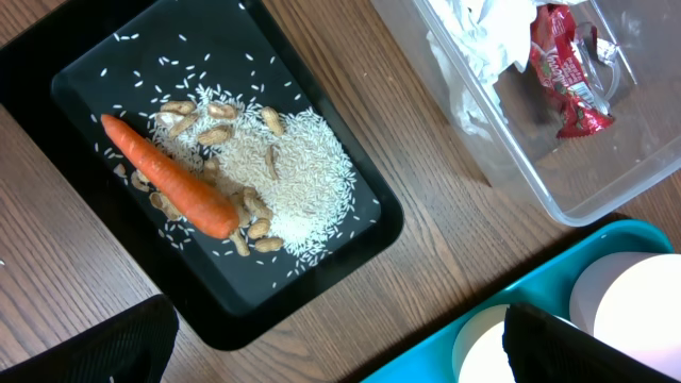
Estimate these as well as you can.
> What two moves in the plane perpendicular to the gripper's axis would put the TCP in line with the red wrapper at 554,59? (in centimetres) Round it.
right 16cm; up 5cm
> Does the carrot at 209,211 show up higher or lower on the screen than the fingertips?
higher
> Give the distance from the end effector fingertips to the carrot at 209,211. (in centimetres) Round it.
about 19cm
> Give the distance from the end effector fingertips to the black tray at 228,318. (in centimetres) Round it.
about 24cm
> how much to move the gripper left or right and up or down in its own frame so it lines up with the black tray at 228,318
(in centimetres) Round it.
left 10cm; down 16cm
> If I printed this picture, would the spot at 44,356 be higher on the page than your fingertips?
no
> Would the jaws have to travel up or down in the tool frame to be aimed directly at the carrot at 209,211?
down
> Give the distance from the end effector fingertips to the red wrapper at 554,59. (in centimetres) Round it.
about 26cm
